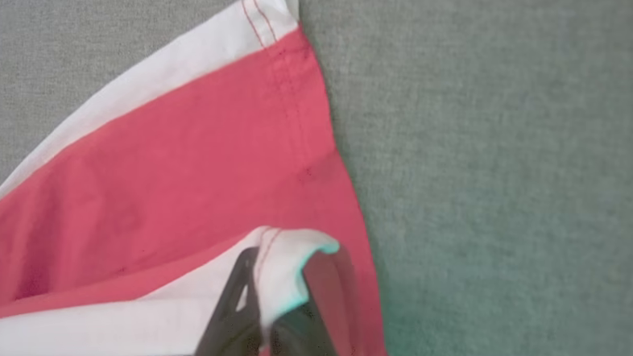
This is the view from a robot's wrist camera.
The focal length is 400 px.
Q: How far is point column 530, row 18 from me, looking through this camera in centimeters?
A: About 13.2 cm from the camera.
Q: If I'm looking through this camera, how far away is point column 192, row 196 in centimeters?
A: Around 16.0 cm.
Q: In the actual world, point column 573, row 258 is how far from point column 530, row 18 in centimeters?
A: About 7.3 cm, straight-line.
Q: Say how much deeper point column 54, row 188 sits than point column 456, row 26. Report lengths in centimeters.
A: Something like 4.1 cm.
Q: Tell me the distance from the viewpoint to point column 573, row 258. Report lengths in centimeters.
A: Close to 12.8 cm.
